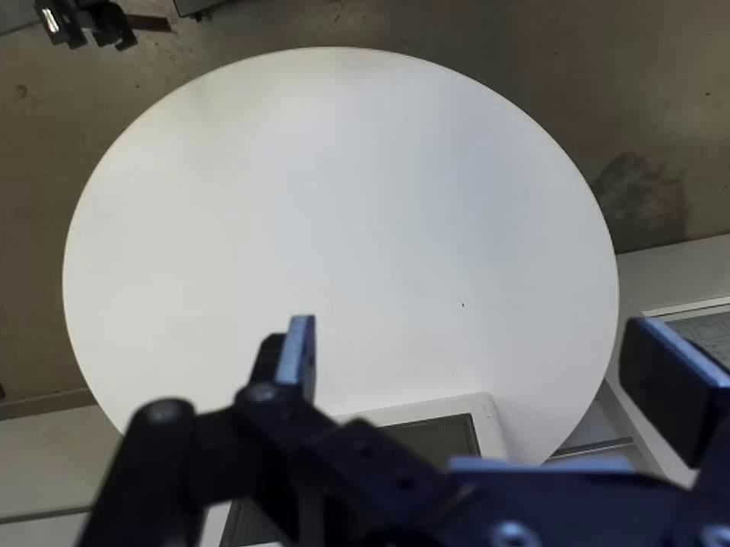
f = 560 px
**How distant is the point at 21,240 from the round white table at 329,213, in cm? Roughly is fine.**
Best guess: 130cm.

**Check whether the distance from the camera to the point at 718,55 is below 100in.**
yes

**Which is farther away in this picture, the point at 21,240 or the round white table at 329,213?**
Probably the point at 21,240.

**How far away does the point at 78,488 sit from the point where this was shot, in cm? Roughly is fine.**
It's roughly 136cm from the lens.

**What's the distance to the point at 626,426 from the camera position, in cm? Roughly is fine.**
I'd estimate 117cm.

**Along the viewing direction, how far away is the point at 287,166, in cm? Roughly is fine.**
Depth: 82cm.

